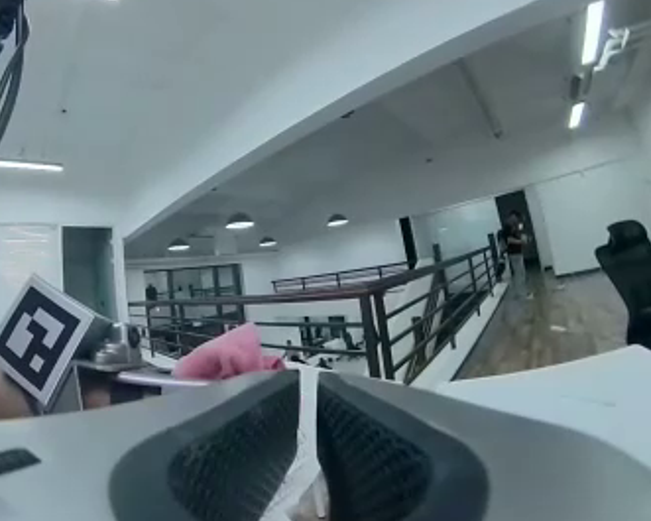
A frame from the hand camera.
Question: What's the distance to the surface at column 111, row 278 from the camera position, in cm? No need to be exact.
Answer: 425 centimetres

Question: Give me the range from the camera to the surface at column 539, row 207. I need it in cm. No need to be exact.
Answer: 511 centimetres

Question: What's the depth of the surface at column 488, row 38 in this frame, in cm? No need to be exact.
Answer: 116 centimetres

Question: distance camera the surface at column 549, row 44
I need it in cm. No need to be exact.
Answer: 268 centimetres

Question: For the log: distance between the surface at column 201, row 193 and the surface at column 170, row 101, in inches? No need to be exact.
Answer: 57 inches

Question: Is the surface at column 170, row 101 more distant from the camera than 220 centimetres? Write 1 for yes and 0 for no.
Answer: 1

